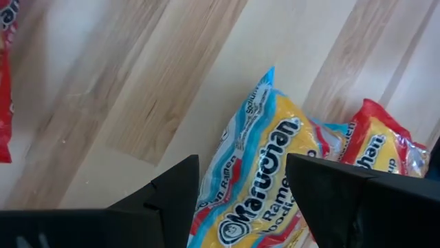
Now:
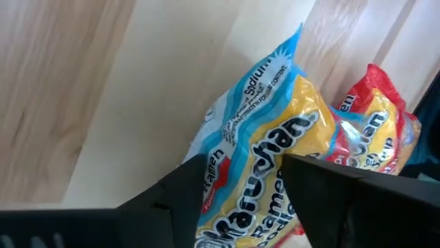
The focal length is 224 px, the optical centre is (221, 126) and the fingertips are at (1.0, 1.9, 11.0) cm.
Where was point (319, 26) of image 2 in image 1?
[331, 72]
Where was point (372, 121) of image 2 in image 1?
[372, 143]
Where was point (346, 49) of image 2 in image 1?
[352, 91]
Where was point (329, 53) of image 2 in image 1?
[340, 91]
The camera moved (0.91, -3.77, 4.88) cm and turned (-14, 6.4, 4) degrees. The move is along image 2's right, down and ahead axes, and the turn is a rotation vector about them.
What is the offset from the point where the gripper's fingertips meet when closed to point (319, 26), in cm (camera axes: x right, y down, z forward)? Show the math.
In image 1: (331, 72)
Lens distortion: small
With the camera's turn undone = (331, 72) rotated by (14, -6.4, -4) degrees = (304, 6)
Parallax in y = 6 − 26 = -20 px
Pixels from centre = 6 − 126 = -120 px
Depth = (focal length × move down − pixels from centre × move ahead) / parallax = (224 × (-3.77) − (-120) × 4.88) / (-20) = (-844.48 − (-585.6)) / (-20) = -258.88 / (-20) = 12.9 cm
Right of the camera = (x − centre x) × depth / focal length = (319 − 221) × 12.9 / 224 = 5.6 cm
Down from the camera = (y − centre y) × depth / focal length = (26 − 126) × 12.9 / 224 = -5.8 cm
Offset = (right, down, depth) − fingertips = (5.6, -5.8, 12.9) − (1.0, 1.9, 11.0) = (4.6, -7.7, 1.9) cm
If I closed now, would that point be between the fingertips? no
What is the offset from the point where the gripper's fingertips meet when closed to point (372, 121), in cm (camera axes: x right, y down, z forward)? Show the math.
In image 1: (372, 143)
Lens distortion: small
With the camera's turn undone = (372, 143) rotated by (14, -6.4, -4) degrees = (339, 79)
Parallax in y = 79 − 121 = -42 px
Pixels from centre = 79 − 126 = -47 px
Depth = (focal length × move down − pixels from centre × move ahead) / parallax = (224 × (-3.77) − (-47) × 4.88) / (-42) = (-844.48 − (-229.36)) / (-42) = -615.12 / (-42) = 14.6 cm
Right of the camera = (x − centre x) × depth / focal length = (372 − 221) × 14.6 / 224 = 9.8 cm
Down from the camera = (y − centre y) × depth / focal length = (121 − 126) × 14.6 / 224 = -0.3 cm
Offset = (right, down, depth) − fingertips = (9.8, -0.3, 14.6) − (1.0, 1.9, 11.0) = (8.8, -2.2, 3.6) cm
If I closed now, would that point be between the fingertips? no
